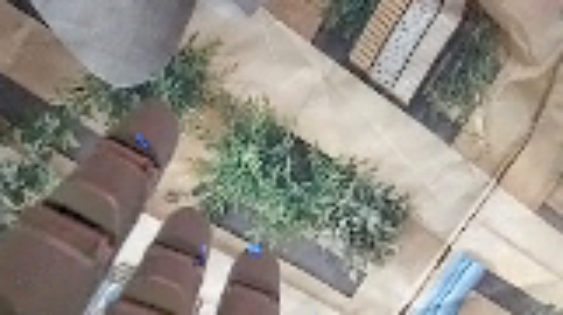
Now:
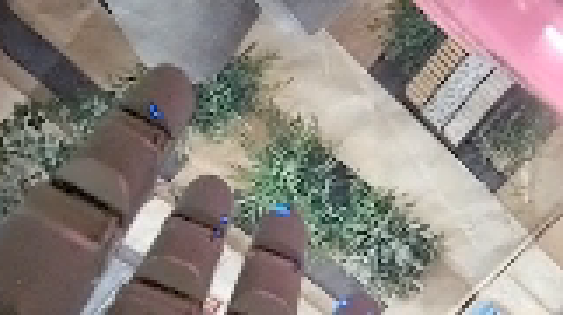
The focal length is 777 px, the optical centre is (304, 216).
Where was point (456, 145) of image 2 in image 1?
[407, 103]
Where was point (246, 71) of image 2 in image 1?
[191, 63]
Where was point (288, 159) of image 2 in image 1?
[247, 144]
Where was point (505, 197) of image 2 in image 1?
[462, 146]
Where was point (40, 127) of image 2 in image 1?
out of view
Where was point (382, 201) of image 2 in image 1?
[345, 170]
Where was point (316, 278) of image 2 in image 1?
[293, 259]
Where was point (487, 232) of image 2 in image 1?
[451, 184]
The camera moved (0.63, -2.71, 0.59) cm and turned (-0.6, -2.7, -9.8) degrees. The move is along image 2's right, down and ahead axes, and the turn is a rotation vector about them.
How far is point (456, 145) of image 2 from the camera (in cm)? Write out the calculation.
Same point in image 1: (407, 103)
Lens distortion: small, but non-square pixels can throw off triangulation
Depth ≈ 77.0 cm
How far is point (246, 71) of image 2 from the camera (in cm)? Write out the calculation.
Same point in image 1: (191, 63)
Lens distortion: small, but non-square pixels can throw off triangulation
Depth ≈ 66.9 cm
